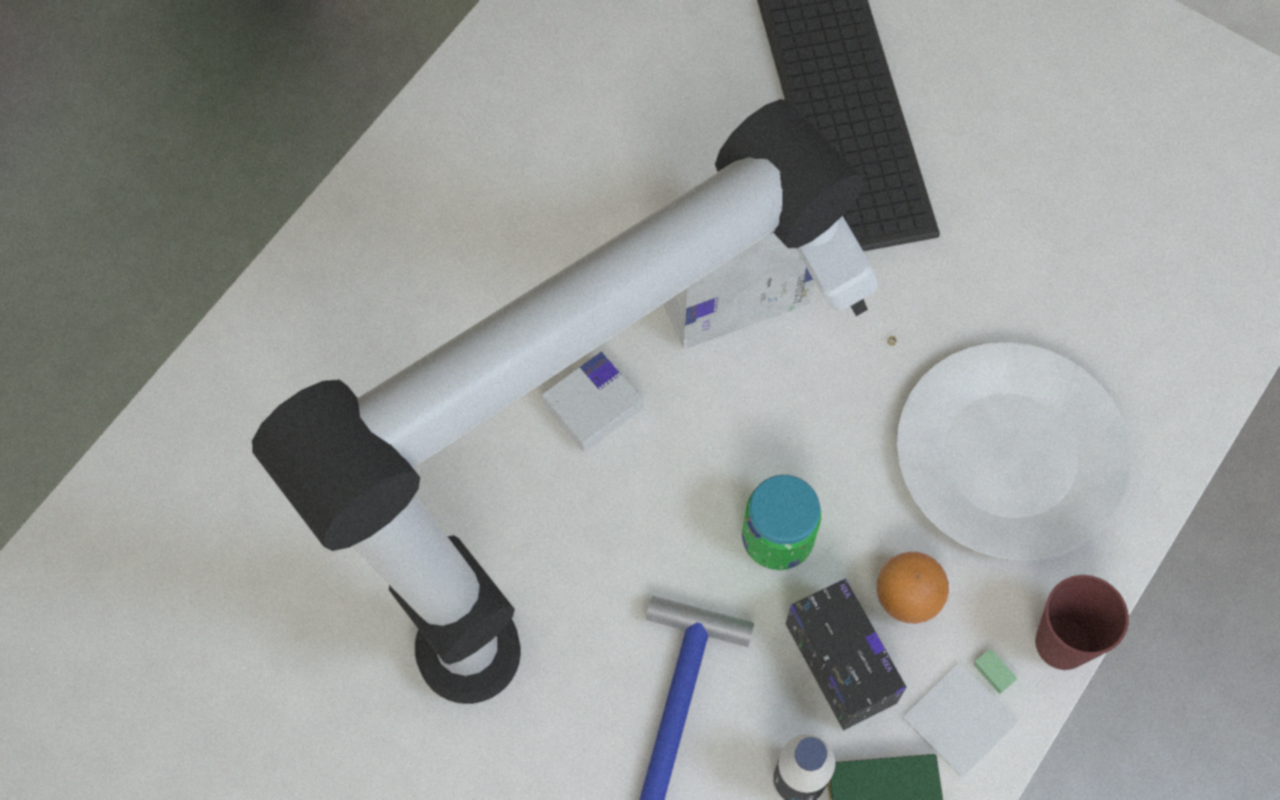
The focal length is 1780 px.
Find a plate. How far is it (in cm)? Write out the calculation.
Pixel: (1014, 451)
Opposite edges: (908, 398), (1120, 504)
Apparent span = √((1120 − 908)² + (504 − 398)²) = 237 px
Actual span ≈ 25.1 cm
Depth = focal length × actual span ÷ apparent span = 1780 × 25.1 ÷ 237 = 188.5 cm
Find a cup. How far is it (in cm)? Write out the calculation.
Pixel: (1081, 622)
Opposite edges: (1035, 641), (1121, 597)
Apparent span = √((1121 − 1035)² + (641 − 597)²) = 97 px
Actual span ≈ 9.7 cm
Depth = focal length × actual span ÷ apparent span = 1780 × 9.7 ÷ 97 = 178.0 cm
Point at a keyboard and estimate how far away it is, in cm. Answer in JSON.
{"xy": [853, 111], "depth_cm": 208.5}
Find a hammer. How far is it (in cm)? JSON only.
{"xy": [684, 679], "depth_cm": 181.2}
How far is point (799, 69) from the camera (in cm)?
210.7
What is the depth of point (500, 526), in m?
1.902
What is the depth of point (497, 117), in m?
2.099
